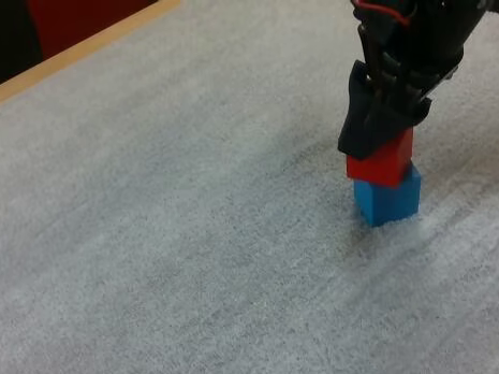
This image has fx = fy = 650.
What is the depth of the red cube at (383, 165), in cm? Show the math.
True size: about 4.1 cm
Edge pixels: (353, 179), (411, 153)
Size in the image = sqrt((411 - 353)^2 + (179 - 153)^2) = 64 px
Depth = focal length * true size / size in the image = 650 * 4.1 / 64 = 41.6 cm
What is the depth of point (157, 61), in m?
0.610
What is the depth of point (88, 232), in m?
0.483
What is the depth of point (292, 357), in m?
0.396
